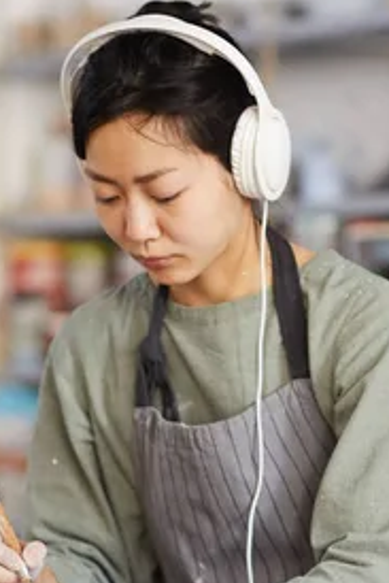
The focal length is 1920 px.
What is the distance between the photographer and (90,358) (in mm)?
2388

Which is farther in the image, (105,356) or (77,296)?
(77,296)

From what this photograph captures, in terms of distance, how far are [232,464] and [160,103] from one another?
1.39 feet

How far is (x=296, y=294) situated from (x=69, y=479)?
376mm

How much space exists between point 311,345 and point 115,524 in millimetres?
353

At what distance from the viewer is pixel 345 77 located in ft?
16.1

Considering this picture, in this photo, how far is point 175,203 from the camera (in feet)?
7.26

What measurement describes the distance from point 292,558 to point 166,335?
319 mm

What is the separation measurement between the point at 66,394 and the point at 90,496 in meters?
0.13

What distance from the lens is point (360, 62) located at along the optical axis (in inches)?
192

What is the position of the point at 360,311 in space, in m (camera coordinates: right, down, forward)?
(0.19, 0.02, 2.24)

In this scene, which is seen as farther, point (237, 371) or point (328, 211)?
point (328, 211)

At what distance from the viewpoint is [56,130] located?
17.5ft

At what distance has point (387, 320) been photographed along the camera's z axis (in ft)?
7.28

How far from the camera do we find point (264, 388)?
226cm

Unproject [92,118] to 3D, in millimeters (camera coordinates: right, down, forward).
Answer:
(-116, -197, 2221)

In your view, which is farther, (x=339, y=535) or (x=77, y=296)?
(x=77, y=296)

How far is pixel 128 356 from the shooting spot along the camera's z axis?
2377mm

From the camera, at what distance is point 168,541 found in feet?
7.52

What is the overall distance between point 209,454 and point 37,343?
9.72ft

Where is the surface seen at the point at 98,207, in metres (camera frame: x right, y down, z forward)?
(-0.11, -0.10, 2.28)
